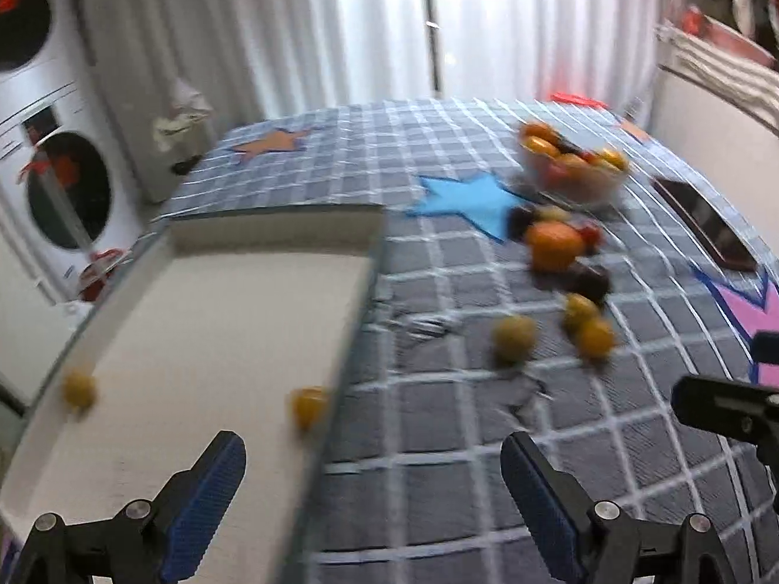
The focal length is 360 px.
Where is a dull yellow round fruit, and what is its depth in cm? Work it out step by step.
Pixel: (513, 333)
Edges: (514, 315), (514, 363)
Size in the image = 363 - 315 = 48 px
Actual size ≈ 2.5 cm
Distance from the camera = focal length * actual size / size in the image = 360 * 2.5 / 48 = 18.8 cm
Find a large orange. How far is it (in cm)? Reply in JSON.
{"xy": [556, 243], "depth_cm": 21.1}
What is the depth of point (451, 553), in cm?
13.1
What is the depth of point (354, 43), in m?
1.131
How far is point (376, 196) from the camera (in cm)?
32.1
